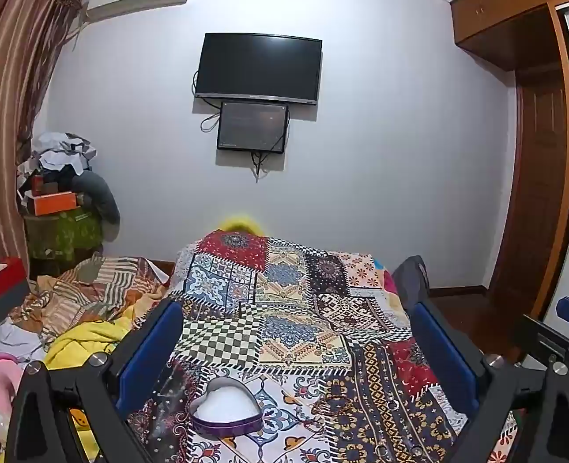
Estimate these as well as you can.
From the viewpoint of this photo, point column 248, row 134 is 1.46 metres away.
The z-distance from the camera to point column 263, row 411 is 0.34 metres.
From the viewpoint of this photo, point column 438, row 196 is 1.69 metres away.
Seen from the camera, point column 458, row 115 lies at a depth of 1.54 metres.
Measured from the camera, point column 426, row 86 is 1.48 metres away.
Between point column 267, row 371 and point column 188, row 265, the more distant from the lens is point column 188, row 265.
